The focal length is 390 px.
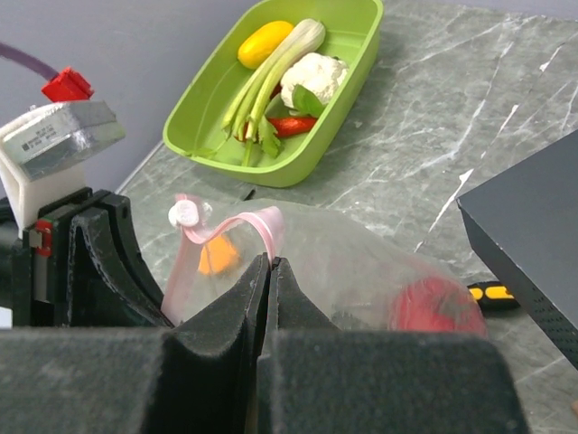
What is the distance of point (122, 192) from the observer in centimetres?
72.5

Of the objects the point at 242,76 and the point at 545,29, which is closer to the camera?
the point at 545,29

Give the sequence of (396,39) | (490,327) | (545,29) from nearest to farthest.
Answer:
(490,327)
(545,29)
(396,39)

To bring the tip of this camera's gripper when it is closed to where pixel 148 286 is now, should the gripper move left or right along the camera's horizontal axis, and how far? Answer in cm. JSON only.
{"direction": "left", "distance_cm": 8.2}

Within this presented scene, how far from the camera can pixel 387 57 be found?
63.1cm

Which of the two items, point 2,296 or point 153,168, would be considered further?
point 153,168

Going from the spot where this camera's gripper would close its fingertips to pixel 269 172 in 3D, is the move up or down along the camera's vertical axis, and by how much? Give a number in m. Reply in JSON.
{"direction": "up", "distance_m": 0.075}

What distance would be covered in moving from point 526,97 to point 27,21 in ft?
2.329

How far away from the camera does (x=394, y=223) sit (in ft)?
1.606

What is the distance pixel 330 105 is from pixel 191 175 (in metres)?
0.284

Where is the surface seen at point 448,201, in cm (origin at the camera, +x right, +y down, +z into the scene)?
(19.4, -1.9, 47.8)

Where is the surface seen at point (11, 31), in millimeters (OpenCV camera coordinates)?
(-405, -271, 561)

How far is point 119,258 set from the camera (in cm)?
23.6

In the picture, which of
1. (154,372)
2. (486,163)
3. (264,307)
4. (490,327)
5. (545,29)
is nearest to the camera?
(154,372)

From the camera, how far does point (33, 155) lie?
182 mm

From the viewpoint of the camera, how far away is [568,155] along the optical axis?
0.181 m

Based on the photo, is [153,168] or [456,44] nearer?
[456,44]

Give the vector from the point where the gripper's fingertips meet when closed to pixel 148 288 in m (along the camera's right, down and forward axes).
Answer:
(-0.082, 0.027, 0.097)

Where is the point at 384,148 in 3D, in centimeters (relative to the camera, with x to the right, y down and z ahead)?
(13.3, -9.5, 54.9)

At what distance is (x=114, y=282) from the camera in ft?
0.731

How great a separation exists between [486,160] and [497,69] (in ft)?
0.505

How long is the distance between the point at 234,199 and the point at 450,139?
1.050 ft

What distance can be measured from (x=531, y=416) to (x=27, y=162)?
0.432m

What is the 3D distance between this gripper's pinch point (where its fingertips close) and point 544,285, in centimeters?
10.6

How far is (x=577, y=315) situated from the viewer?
0.141 m

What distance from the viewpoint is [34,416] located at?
29mm

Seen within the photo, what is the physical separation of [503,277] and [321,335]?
0.190 m
